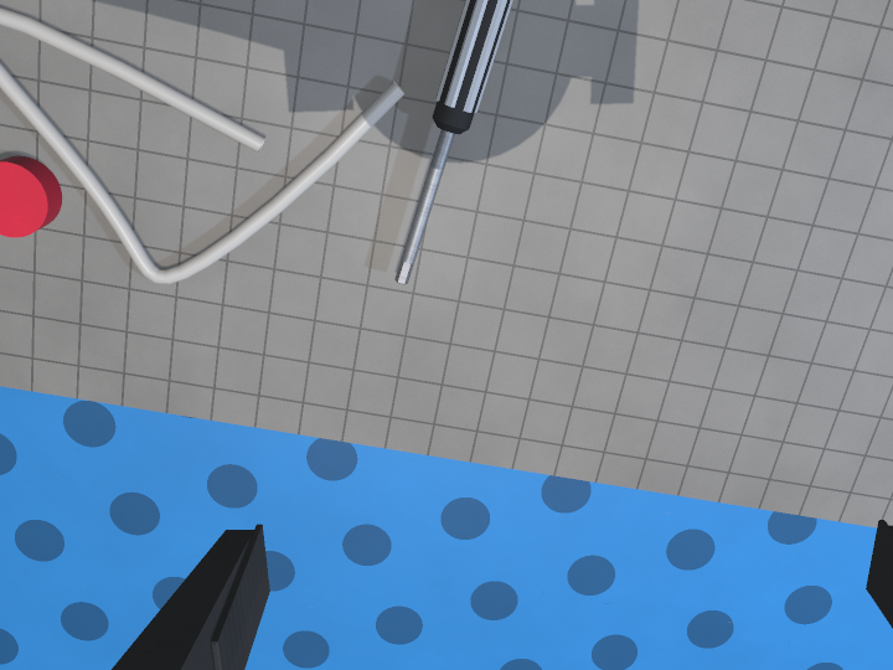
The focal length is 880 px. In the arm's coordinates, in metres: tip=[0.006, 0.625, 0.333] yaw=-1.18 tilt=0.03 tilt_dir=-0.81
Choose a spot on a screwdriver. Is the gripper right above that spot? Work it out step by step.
Screwdriver: pixel (457, 103)
Going straight down, the gripper lands at: (481, 186)
Gap right in the picture ≈ -0.011 m
Gap up in the picture ≈ 0.037 m
Picture right, in the arm's axes = (cos(yaw), sin(yaw)) = (cos(-1.18), sin(-1.18)) = (0.381, -0.925)
Picture up, in the arm's axes = (-sin(yaw), cos(yaw)) = (0.925, 0.381)
Move = gap right * picture right + gap up * picture up = -0.011 * (0.381, -0.925) + 0.037 * (0.925, 0.381) = (0.030, 0.024) m
Target = tip + move = (0.006, 0.625) + (0.030, 0.024) = (0.036, 0.649) m
Distance to move = sqrt(0.030^2 + 0.024^2) = 0.038 m
Lined up (within 0.02 m)? 0.038 >= 0.02, so no
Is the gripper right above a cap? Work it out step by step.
Cap: pixel (26, 196)
Going straight down, the gripper lands at: (481, 186)
Gap right in the picture ≈ -0.188 m
Gap up in the picture ≈ 0.003 m
Picture right, in the arm's axes = (cos(yaw), sin(yaw)) = (cos(-1.18), sin(-1.18)) = (0.381, -0.925)
Picture up, in the arm's axes = (-sin(yaw), cos(yaw)) = (0.925, 0.381)
Move = gap right * picture right + gap up * picture up = -0.188 * (0.381, -0.925) + 0.003 * (0.925, 0.381) = (-0.069, 0.175) m
Target = tip + move = (0.006, 0.625) + (-0.069, 0.175) = (-0.063, 0.800) m
Distance to move = sqrt((-0.069)^2 + 0.175^2) = 0.188 m
Lined up (within 0.02 m)? 0.188 >= 0.02, so no
